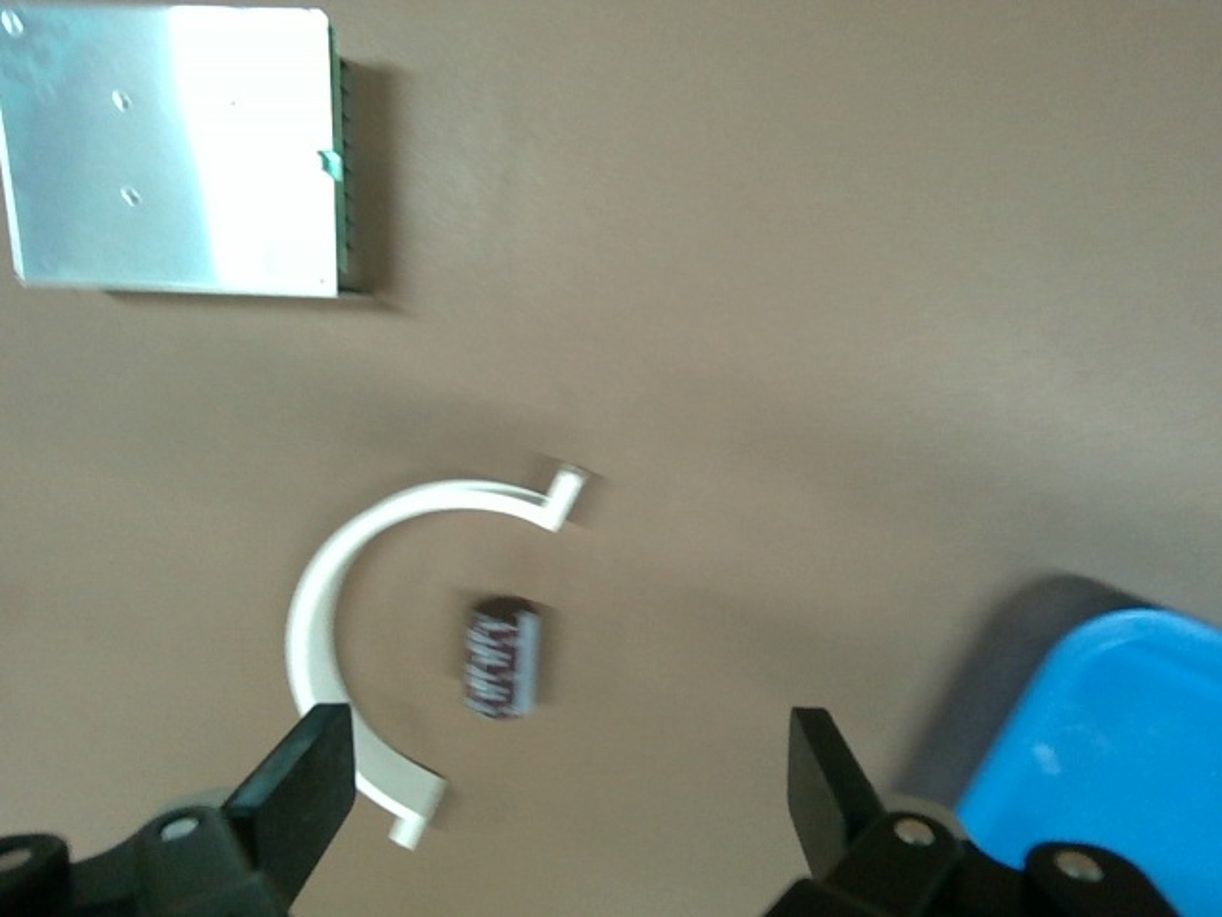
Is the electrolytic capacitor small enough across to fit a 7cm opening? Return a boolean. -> true
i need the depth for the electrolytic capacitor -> about 31.7cm
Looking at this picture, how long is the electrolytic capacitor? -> about 5.2cm
